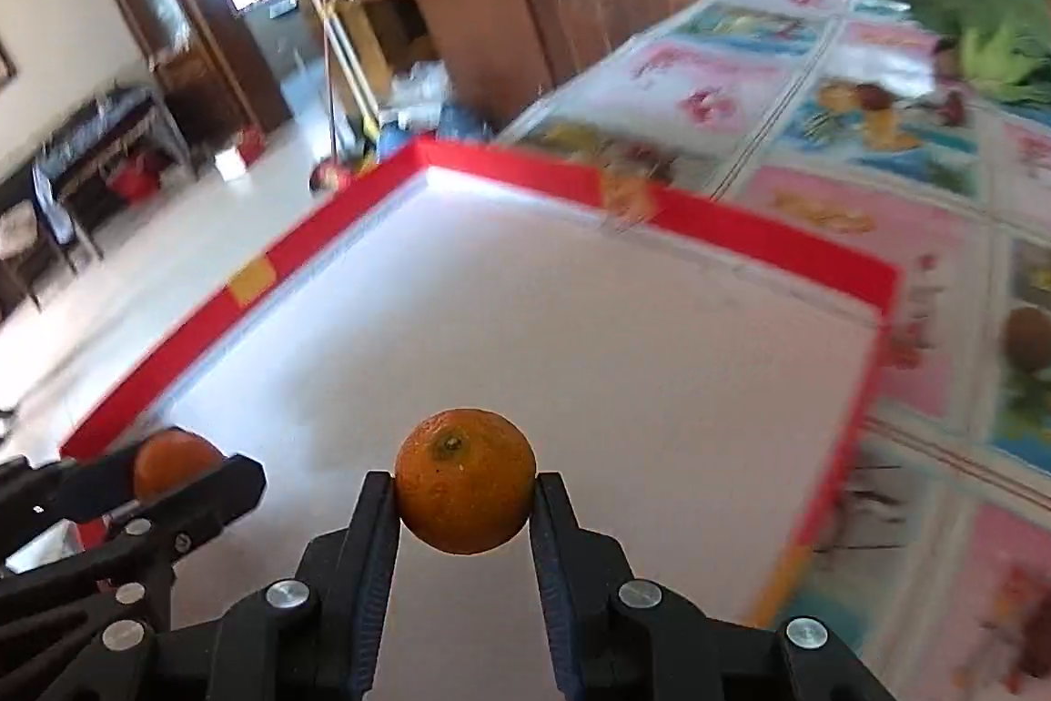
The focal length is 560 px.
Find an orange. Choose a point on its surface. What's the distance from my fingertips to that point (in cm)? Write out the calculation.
Where the fingertips would meet: at (468, 497), depth ≈ 12.9 cm
Orange: at (467, 468), depth ≈ 11.0 cm
Forward = object depth - fingertip depth = 11.0 - 12.9 = -1.9 cm
Right of the fingertips ≈ 0.0 cm
Down from the fingertips ≈ -1.2 cm
Straight-line distance = √(forward² + right² + down²) = √((-1.9)² + 0.0² + (-1.2)²) = 2.2 cm
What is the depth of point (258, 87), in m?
3.157
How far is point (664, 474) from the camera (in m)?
0.154
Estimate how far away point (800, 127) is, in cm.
26.3
